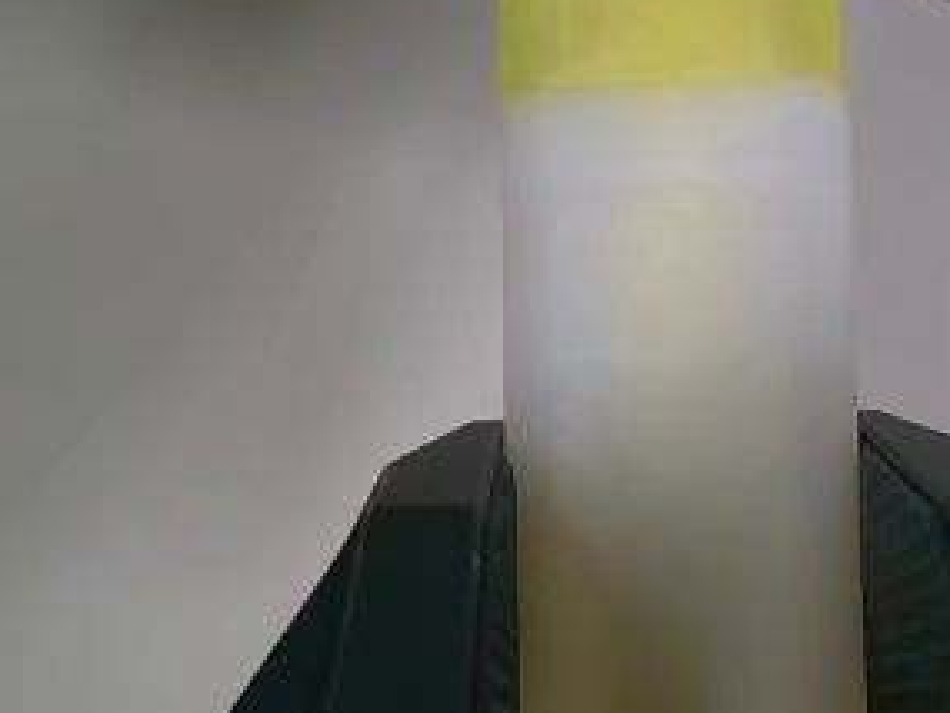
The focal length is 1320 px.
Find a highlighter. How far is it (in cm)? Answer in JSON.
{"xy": [671, 41], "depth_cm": 8.9}
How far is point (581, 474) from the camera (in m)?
0.087
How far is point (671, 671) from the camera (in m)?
0.084
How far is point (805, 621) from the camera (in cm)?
8.5
